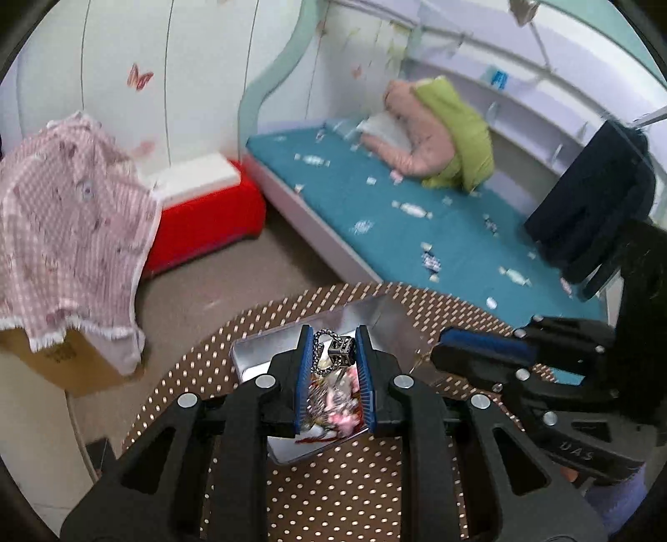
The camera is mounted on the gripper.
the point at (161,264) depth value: 37.8 inches
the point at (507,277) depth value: 32.5 inches
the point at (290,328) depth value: 7.4 inches
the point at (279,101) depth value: 44.9 inches
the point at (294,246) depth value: 52.5 inches
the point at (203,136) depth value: 40.5 inches
